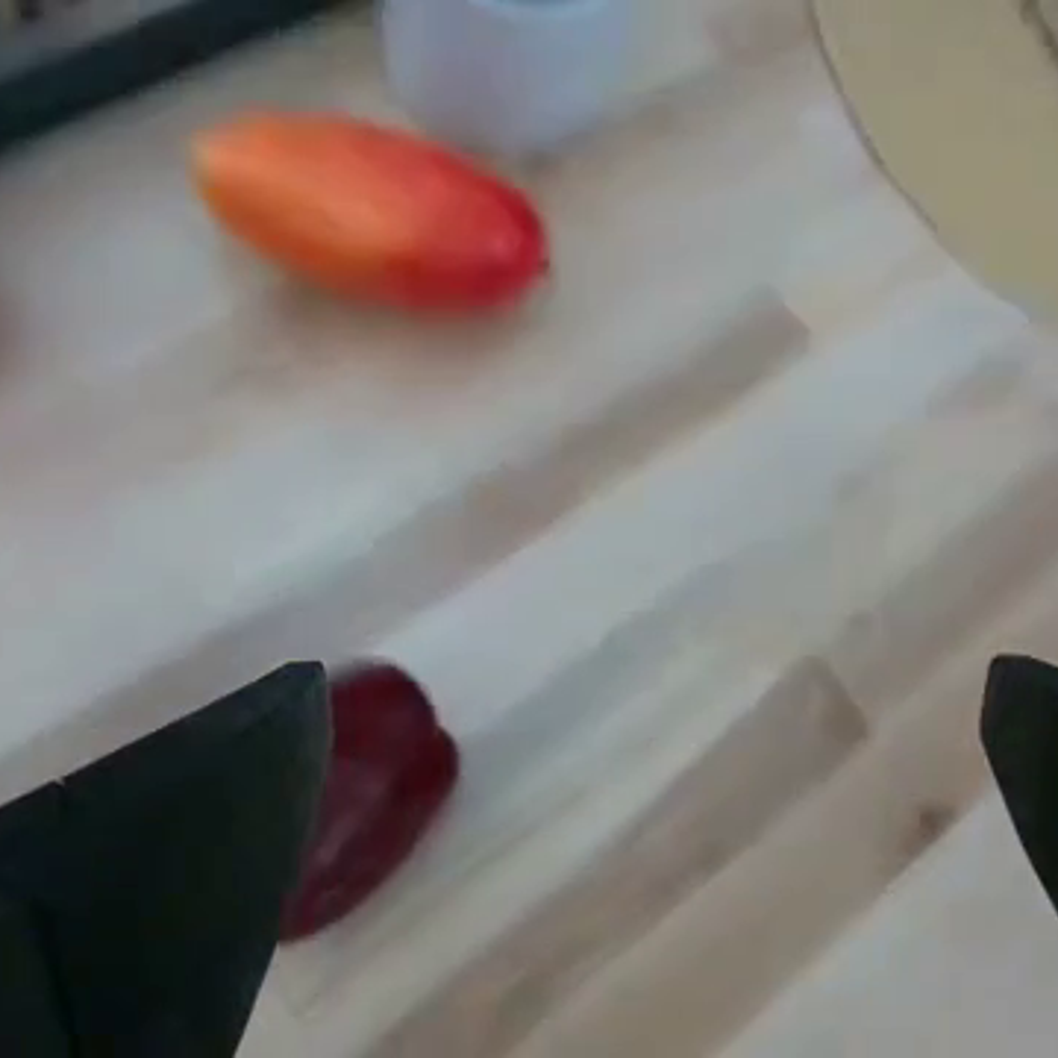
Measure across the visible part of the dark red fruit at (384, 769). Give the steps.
True size: about 6.6 cm
Edges: (357, 902), (405, 672)
Apparent size = sqrt((405 - 357)^2 + (902 - 672)^2) = 235 px
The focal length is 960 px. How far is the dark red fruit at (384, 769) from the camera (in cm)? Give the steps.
Distance from the camera = focal length * true size / apparent size = 960 * 6.6 / 235 = 27.0 cm
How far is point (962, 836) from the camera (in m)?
0.348
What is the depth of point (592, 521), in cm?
35.3
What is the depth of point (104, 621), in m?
0.312
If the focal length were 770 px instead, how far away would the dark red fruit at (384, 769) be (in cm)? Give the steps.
Distance from the camera = focal length * true size / apparent size = 770 * 6.6 / 235 = 21.6 cm
